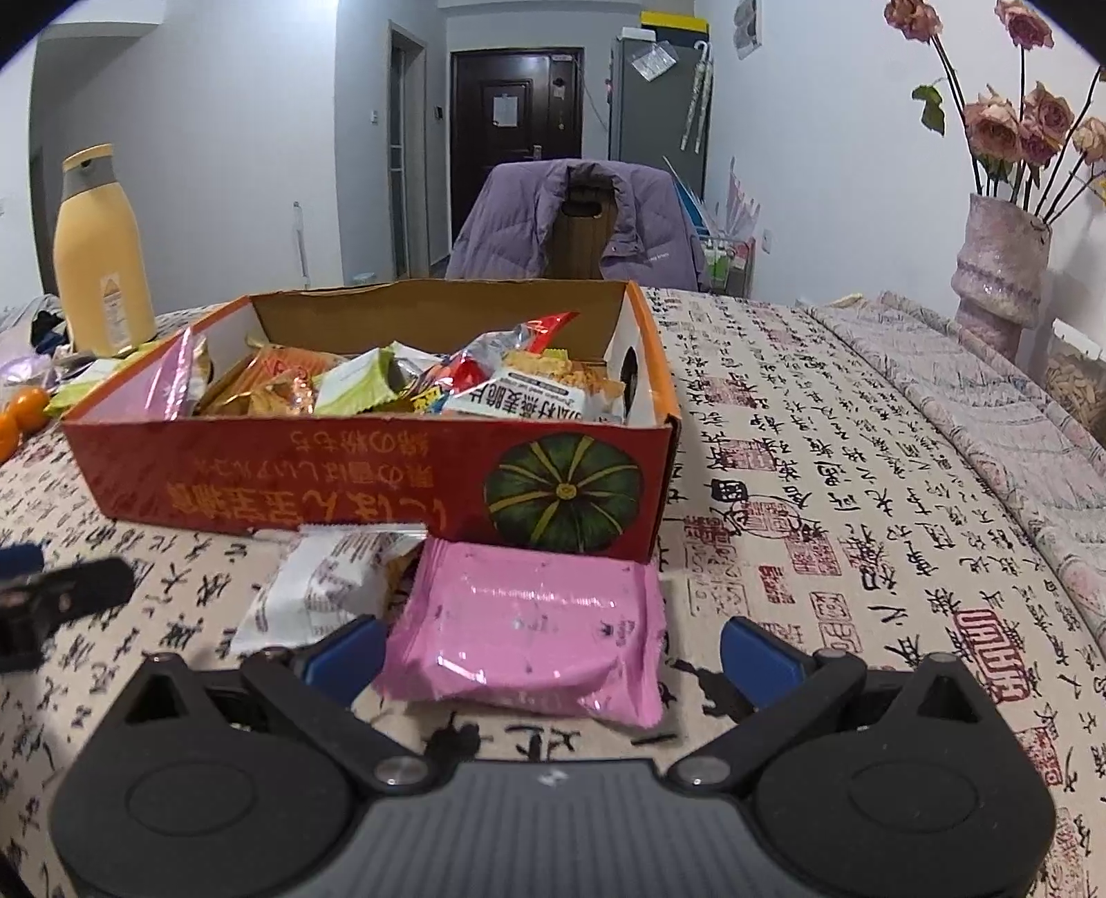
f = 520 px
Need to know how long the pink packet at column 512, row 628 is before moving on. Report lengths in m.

Roughly 0.086m at its longest.

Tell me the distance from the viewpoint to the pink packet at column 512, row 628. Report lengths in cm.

That's 16.0cm.

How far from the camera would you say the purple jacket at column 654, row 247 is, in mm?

The camera is 1050mm from the purple jacket at column 654, row 247.

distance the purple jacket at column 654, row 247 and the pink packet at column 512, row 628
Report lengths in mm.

It's about 1105mm.

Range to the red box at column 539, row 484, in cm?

I'd estimate 18.7cm.

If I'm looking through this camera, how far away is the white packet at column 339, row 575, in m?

I'd estimate 0.166m.

